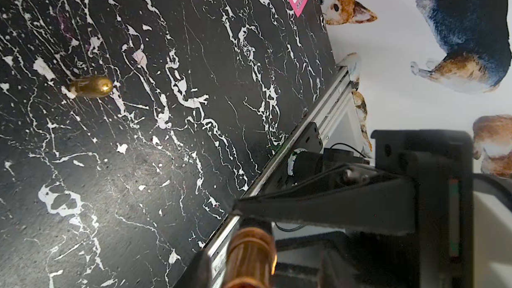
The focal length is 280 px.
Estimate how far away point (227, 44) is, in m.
0.424
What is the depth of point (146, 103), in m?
0.334
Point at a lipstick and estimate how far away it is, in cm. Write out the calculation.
Location: (247, 279)
Opposite edges: (222, 282), (272, 285)
Apparent size = √((272 - 222)² + (285 - 282)²) = 50 px
True size ≈ 1.7 cm
Depth = focal length · true size / apparent size = 280 · 1.7 / 50 = 9.5 cm
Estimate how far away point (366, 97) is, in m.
0.740
